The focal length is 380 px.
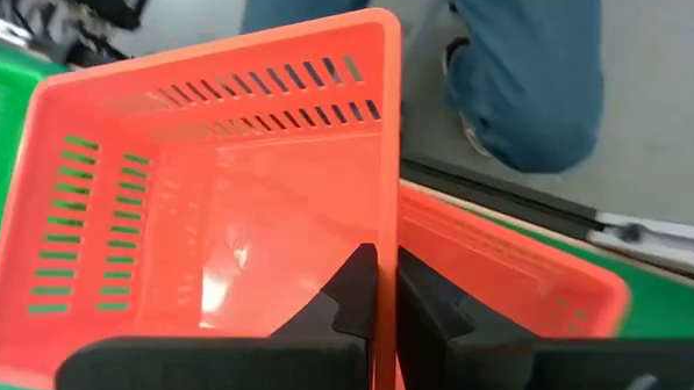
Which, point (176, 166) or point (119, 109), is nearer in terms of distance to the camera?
point (119, 109)

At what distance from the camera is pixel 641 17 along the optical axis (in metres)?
0.79

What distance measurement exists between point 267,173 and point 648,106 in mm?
891

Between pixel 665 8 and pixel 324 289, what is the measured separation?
3.431 ft

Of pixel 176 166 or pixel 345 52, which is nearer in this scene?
pixel 345 52

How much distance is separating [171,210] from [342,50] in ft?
0.41

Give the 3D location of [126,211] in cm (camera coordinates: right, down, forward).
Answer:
(-10.9, 0.8, 18.5)

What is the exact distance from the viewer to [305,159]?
17.5cm

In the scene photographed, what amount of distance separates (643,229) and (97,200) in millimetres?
268

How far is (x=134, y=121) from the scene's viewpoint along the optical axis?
0.576ft

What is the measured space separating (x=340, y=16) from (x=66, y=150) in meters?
0.14

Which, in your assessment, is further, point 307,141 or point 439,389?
point 307,141

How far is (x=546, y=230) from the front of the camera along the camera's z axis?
0.22 m

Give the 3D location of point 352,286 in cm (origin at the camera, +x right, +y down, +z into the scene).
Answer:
(0.1, 1.9, 7.7)

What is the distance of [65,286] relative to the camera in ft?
0.54

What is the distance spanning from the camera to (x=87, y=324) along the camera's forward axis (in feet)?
0.55

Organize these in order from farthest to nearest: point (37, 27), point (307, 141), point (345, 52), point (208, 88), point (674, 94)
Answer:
1. point (674, 94)
2. point (37, 27)
3. point (307, 141)
4. point (208, 88)
5. point (345, 52)

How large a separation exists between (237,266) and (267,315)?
1.09 inches

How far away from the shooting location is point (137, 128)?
0.18 m

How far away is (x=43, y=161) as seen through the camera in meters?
0.16

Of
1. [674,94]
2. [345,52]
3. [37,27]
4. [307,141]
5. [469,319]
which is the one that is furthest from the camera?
[674,94]

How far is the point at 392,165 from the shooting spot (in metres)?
0.10

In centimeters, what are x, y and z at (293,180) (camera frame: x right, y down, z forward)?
(-2.5, -0.7, 17.5)
